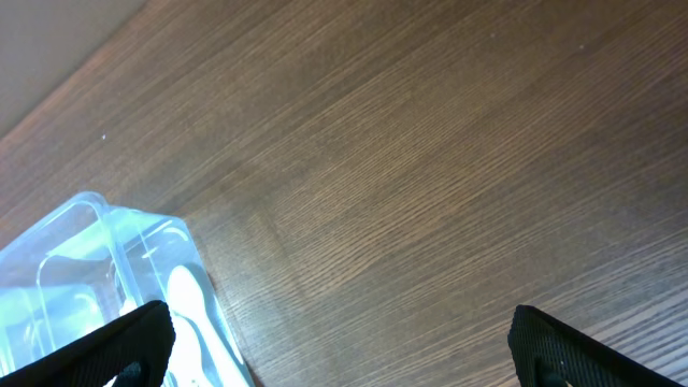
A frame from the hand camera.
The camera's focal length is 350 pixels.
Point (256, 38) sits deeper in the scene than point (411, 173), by 6.2 cm.
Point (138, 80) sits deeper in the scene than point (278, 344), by 8.7 cm.
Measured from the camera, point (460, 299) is 26.6 cm away.
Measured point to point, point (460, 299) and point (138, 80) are 40.1 cm apart.
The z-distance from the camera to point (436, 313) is 26.9 cm.
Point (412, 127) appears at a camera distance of 29.4 cm.
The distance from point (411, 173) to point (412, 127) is 4.0 cm.
